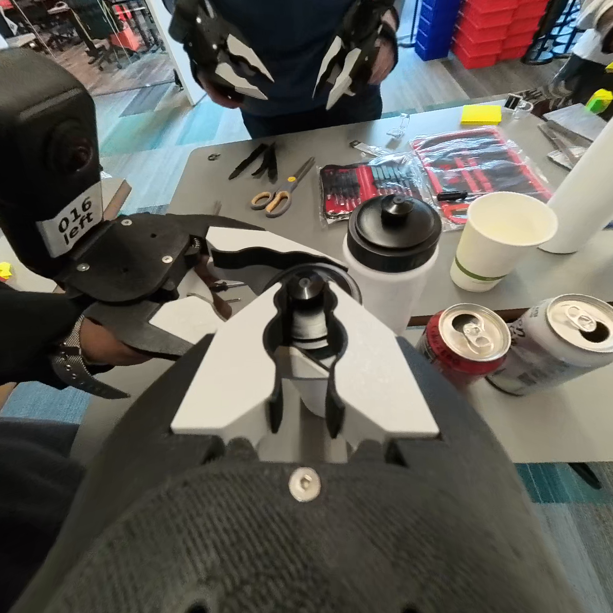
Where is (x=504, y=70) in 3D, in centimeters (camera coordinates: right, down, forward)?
(184.0, -219.9, 239.2)

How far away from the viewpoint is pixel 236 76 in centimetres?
43.2

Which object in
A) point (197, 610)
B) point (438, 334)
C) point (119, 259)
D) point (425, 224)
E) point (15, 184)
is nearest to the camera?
point (197, 610)

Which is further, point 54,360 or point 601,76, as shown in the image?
point 601,76

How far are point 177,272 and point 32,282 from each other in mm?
649

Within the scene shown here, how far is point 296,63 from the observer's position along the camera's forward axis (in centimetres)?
54.9

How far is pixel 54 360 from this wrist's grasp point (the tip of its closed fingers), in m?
0.187

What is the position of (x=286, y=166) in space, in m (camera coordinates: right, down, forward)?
(-0.046, -0.328, 0.603)

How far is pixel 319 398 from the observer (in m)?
0.237

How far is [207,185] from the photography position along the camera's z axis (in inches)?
24.16

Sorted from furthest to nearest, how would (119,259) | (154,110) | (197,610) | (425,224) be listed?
(154,110)
(425,224)
(119,259)
(197,610)

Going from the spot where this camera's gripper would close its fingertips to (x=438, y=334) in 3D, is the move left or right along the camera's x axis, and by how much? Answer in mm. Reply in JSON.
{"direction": "right", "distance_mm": 117}

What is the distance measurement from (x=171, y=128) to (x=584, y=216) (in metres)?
3.465

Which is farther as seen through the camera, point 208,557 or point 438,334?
point 438,334

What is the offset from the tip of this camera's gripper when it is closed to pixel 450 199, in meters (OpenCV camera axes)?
(0.258, -0.177, 0.307)

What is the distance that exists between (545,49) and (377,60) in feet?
11.885

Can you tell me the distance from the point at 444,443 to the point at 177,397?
0.069 m

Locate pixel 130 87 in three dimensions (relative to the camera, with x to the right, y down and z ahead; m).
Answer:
(-2.446, -3.041, 3.579)

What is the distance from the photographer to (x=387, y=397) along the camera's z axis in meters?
0.071

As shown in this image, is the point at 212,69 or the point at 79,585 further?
the point at 212,69

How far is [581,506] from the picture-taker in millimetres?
812

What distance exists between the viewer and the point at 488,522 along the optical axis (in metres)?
0.048

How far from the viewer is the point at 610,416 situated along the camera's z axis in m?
0.275

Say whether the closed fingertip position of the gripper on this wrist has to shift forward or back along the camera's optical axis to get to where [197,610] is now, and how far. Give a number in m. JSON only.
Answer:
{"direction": "back", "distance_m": 0.116}

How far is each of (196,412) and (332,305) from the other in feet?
0.229

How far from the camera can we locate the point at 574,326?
0.697ft

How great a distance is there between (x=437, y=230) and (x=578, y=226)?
12.82 inches
